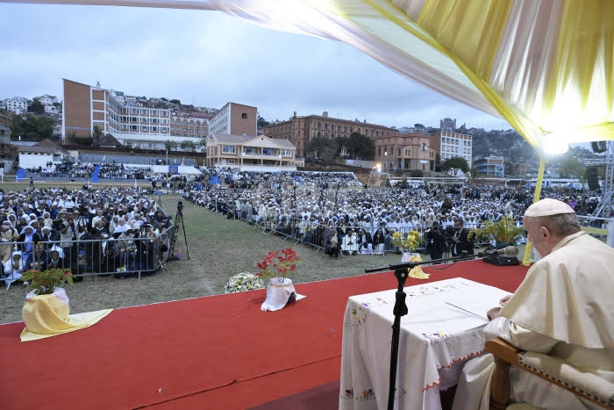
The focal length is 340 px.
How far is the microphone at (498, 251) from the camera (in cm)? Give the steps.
Opposite edges: (478, 252), (519, 252)
Real size across the view ≈ 32.1 cm
Size in pixels = 519 − 478 = 41 px
Distance from the camera = focal length × real size ÷ size in pixels = 340 × 32.1 ÷ 41 = 266.2 cm
